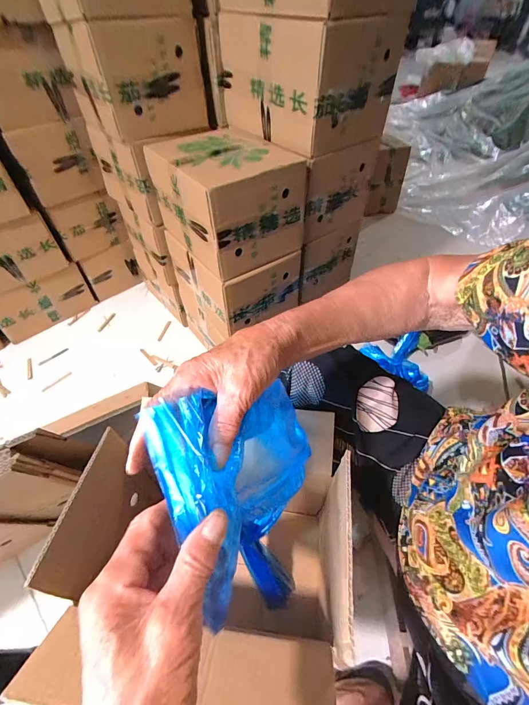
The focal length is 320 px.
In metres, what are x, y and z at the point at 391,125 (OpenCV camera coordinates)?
(0.909, -1.620, 2.272)

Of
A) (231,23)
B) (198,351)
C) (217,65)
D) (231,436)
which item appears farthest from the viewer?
(198,351)

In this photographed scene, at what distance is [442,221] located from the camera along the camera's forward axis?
1.513m

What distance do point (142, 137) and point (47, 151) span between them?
341 mm

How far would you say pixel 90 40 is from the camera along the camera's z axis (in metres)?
0.560

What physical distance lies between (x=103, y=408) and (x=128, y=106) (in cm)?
62.7

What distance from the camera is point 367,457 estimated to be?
1.548 ft

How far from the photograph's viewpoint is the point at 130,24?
56.4 centimetres

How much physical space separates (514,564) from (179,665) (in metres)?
0.245

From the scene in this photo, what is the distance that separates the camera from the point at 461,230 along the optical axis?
4.752 feet

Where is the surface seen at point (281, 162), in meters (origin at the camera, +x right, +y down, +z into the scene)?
(0.031, -0.341, 0.570)

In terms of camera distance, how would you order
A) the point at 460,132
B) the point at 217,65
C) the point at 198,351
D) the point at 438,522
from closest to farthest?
the point at 438,522 → the point at 217,65 → the point at 198,351 → the point at 460,132

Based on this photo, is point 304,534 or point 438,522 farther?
point 304,534

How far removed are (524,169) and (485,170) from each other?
6.75 inches

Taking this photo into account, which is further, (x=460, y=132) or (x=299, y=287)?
(x=460, y=132)

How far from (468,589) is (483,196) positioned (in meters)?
1.914

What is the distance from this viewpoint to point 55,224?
0.932 metres

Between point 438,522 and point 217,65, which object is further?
point 217,65

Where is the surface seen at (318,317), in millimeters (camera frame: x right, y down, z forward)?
(50, -33, 297)

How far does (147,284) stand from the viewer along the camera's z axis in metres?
1.189

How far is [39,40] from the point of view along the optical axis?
0.719 m

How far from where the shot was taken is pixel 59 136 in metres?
0.825

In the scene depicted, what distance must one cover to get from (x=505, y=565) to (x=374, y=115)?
29.89 inches
